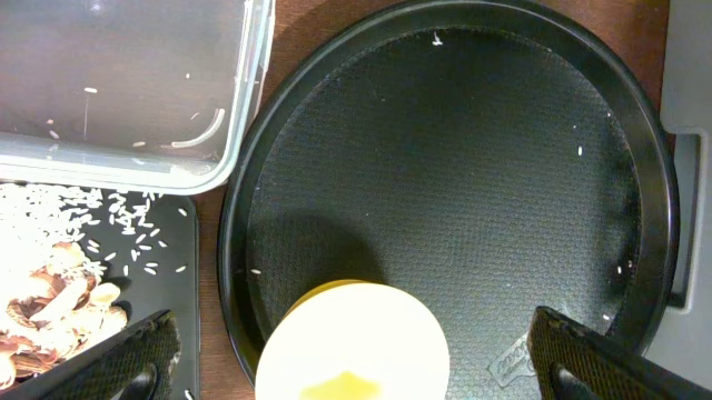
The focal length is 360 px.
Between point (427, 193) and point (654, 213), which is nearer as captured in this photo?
point (427, 193)

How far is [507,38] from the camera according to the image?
273mm

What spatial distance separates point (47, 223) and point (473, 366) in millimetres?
315

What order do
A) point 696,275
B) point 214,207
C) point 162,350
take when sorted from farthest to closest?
1. point 696,275
2. point 214,207
3. point 162,350

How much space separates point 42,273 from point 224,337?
0.11 meters

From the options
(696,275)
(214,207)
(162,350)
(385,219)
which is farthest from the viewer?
(696,275)

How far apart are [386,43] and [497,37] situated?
89mm

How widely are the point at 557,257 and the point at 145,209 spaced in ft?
1.03

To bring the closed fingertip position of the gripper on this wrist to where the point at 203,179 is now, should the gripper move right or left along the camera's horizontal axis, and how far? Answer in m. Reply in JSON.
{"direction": "left", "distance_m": 0.058}

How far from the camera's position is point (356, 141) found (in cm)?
25.5

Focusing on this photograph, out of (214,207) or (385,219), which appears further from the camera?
(385,219)

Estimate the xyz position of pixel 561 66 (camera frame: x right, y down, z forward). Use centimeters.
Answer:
(16.3, -10.7, 28.5)

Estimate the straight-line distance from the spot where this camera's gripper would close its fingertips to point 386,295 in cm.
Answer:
12.6

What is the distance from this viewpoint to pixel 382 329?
0.718ft

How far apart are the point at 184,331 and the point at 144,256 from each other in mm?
57

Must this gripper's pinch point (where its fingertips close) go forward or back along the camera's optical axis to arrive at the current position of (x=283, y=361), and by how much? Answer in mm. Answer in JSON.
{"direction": "forward", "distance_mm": 111}

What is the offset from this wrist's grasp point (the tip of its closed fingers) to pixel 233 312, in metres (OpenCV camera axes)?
(-0.078, 0.038, 0.135)

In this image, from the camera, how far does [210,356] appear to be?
24.5 centimetres

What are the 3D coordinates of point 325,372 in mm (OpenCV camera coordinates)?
(-18, 101, 212)

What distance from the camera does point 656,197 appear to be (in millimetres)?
303

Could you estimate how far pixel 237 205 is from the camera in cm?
22.7

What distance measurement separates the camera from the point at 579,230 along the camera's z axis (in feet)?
0.99

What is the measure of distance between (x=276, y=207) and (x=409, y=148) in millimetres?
104

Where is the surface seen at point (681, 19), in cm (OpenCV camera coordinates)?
(26.9, -15.0, 29.7)

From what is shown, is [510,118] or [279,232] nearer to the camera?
[279,232]

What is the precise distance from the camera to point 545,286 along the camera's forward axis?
0.30m

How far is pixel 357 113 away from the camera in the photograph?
253mm
